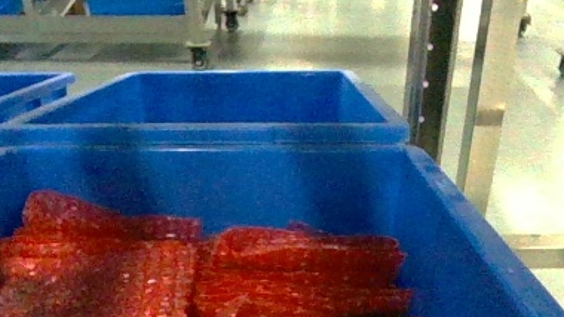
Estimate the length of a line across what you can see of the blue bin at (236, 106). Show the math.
Real size ≈ 34.8 cm
Edges: (40, 108), (390, 106)
Apparent size = √((390 − 40)² + (108 − 106)²) = 350 px
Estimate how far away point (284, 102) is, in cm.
92.9
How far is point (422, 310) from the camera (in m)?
0.397
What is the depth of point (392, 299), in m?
0.412
